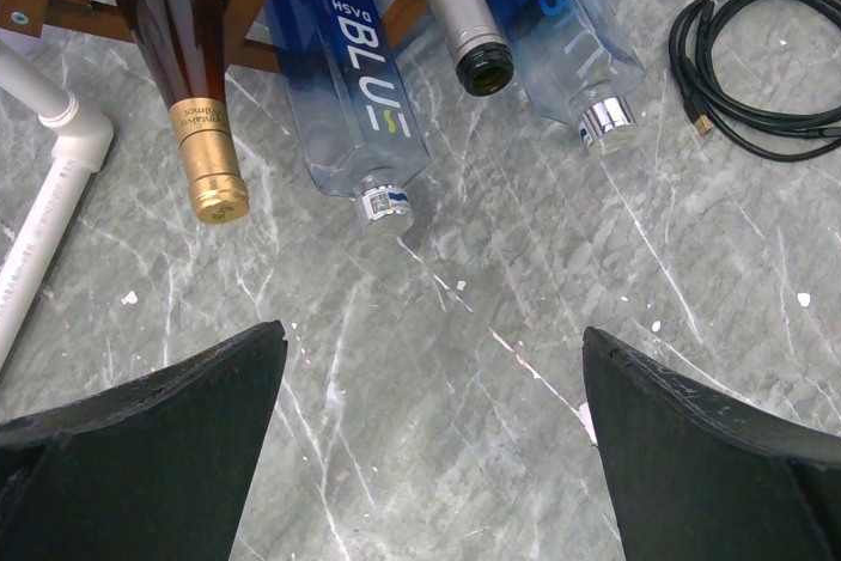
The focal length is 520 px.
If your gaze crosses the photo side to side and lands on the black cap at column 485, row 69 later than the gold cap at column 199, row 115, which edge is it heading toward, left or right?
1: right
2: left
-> 1
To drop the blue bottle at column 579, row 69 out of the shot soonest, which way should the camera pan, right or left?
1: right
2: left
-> 2
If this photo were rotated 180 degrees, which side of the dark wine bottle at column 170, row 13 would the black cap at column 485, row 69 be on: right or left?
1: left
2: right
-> 1
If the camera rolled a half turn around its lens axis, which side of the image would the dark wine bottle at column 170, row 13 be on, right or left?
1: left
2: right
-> 2
